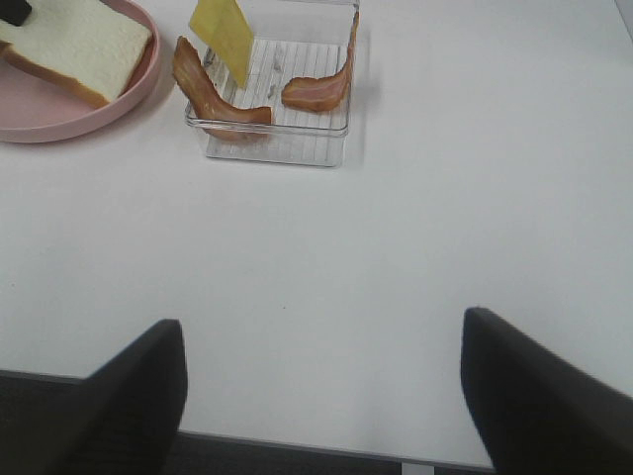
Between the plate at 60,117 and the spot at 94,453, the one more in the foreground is the spot at 94,453.
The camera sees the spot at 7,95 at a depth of 465 millimetres.
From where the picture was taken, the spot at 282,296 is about 359 millimetres away.
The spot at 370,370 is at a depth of 330 millimetres.
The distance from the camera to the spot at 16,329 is 345 millimetres.
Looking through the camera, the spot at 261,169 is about 426 millimetres away.
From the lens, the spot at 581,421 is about 70 millimetres away.
